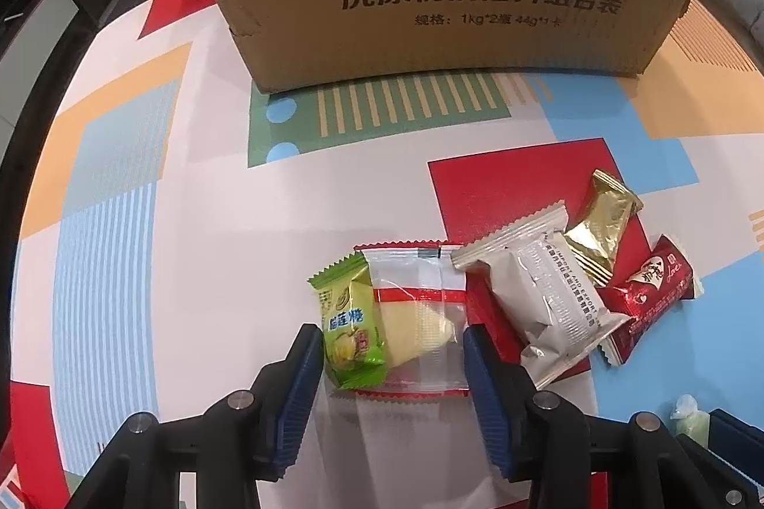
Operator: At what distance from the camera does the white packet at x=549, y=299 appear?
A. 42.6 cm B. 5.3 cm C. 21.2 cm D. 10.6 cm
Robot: D
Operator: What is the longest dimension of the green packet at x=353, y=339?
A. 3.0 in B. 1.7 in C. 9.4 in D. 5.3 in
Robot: B
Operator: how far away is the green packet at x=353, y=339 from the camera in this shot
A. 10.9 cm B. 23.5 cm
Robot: A
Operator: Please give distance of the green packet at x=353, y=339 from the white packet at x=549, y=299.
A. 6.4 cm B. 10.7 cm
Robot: A
